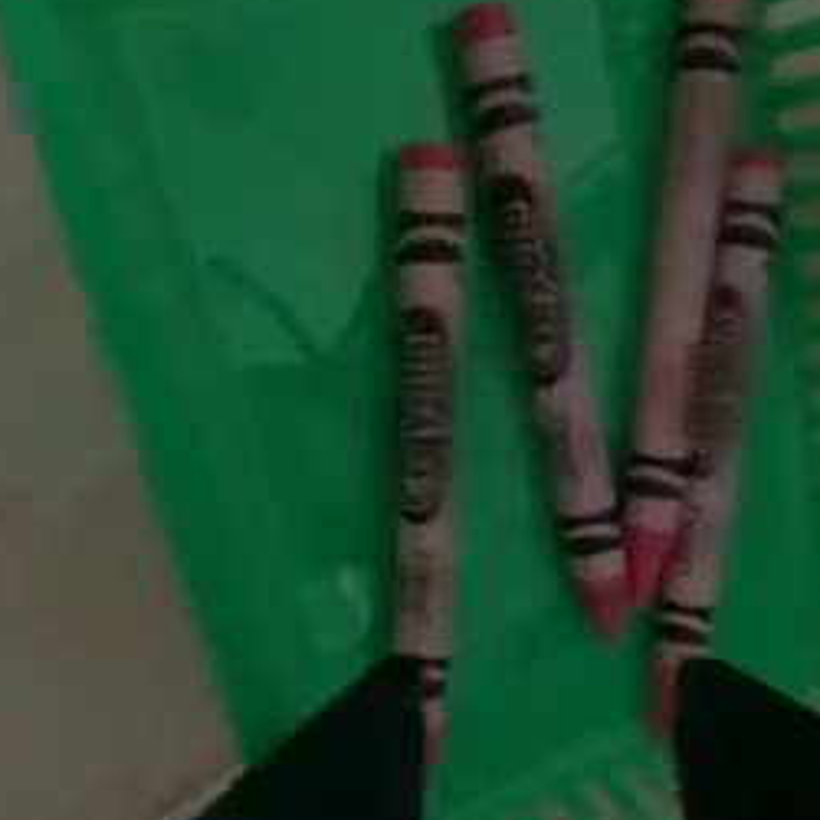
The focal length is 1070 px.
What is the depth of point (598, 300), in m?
0.158
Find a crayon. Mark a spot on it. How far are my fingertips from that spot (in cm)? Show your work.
Where the fingertips would meet: at (557, 710), depth ~ 11.0 cm
Crayon: at (493, 50), depth ~ 14.0 cm
Forward = object depth - fingertip depth = 14.0 - 11.0 = 3.0 cm
Right of the fingertips ~ -0.6 cm
Down from the fingertips ~ -8.1 cm
Distance = sqrt(forward**2 + right**2 + down**2) = sqrt(3.0**2 + (-0.6)**2 + (-8.1)**2) = 8.7 cm
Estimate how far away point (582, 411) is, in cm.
15.4
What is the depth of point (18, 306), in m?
0.134
